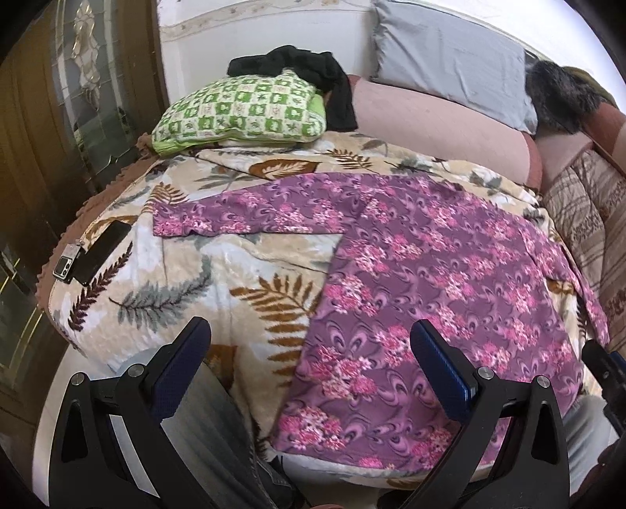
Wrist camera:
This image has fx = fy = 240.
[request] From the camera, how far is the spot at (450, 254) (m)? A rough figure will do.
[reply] Roughly 0.36 m.
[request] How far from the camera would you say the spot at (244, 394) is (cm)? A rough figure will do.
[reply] The spot at (244, 394) sits about 23 cm away.
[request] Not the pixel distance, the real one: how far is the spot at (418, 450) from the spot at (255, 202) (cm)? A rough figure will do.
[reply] Just about 44 cm.
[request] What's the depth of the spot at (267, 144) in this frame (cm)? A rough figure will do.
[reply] I'd say 58 cm.
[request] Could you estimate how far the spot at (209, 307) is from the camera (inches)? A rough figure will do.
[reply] Close to 11 in.
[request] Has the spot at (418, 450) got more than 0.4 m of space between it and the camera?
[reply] no
